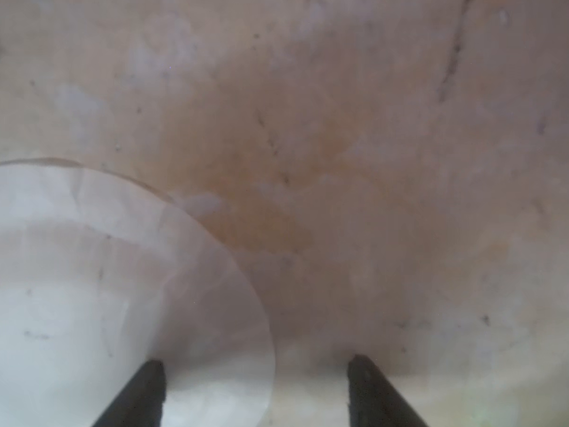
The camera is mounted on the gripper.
> camera to point (513, 334) distance pls
Report lengths in inches. Answer in a sentence.
The camera is 4.3 inches from point (513, 334).
> How far are point (513, 334) and point (361, 352) from each other? Report lengths in inches. Tell me briefly.
1.9 inches or so.
> What distance separates point (280, 149) from the camera? Report lengths in inches. Tell me briefly.
Around 3.1 inches.
> Report the depth value at point (468, 381). Report lengths in inches. Tell me briefly.
Depth: 4.5 inches.
